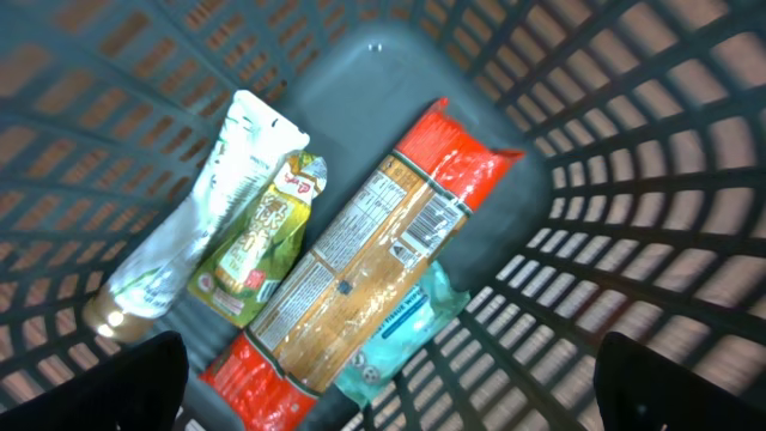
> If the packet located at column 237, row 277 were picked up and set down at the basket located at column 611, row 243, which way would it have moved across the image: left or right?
Right.
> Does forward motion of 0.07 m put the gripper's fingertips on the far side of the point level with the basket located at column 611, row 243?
No.
